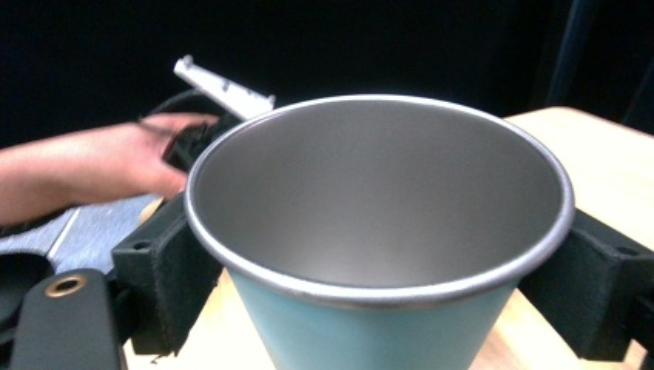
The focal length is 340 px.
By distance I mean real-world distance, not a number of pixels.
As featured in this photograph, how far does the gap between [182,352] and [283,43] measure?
3.010ft

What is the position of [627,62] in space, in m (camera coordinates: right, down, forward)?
(0.952, -0.387, 1.056)

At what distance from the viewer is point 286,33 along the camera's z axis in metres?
0.964

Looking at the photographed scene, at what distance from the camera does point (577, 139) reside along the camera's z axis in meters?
0.415

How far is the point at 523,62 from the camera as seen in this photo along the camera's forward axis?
1.292 m

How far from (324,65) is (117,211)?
104.5 centimetres

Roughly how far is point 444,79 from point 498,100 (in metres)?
0.292

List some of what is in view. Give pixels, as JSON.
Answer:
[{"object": "cup", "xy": [378, 232]}]

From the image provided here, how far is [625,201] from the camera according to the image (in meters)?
0.311

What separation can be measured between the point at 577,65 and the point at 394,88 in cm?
67.2

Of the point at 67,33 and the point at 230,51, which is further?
the point at 230,51

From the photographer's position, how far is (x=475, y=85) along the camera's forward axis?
1299mm

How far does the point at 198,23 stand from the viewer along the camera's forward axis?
0.745 m

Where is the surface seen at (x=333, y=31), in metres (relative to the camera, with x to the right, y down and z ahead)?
(0.023, -0.467, 1.019)

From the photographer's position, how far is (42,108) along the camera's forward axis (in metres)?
0.664

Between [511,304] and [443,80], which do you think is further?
[443,80]

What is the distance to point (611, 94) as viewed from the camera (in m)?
1.122

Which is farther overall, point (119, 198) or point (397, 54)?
point (397, 54)
